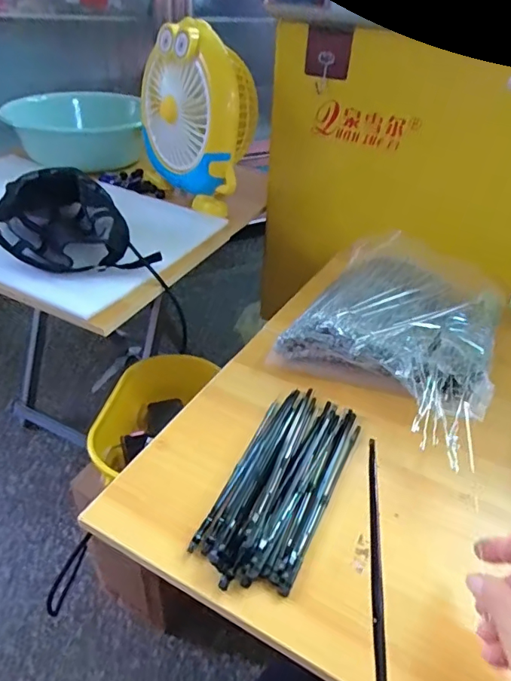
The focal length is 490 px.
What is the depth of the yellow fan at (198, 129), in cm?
82.8
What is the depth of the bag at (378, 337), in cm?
54.2
